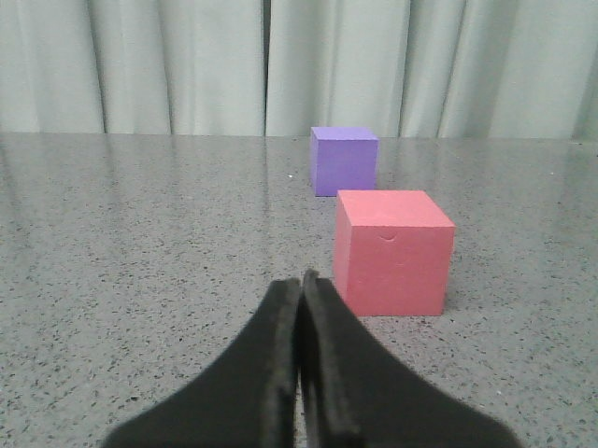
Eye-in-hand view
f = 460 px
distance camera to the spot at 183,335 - 25.7 cm
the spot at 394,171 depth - 56.2 cm
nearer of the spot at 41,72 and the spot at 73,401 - The spot at 73,401
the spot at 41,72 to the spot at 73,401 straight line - 58.5 cm
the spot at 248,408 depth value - 6.4 cm
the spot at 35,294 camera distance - 29.1 cm
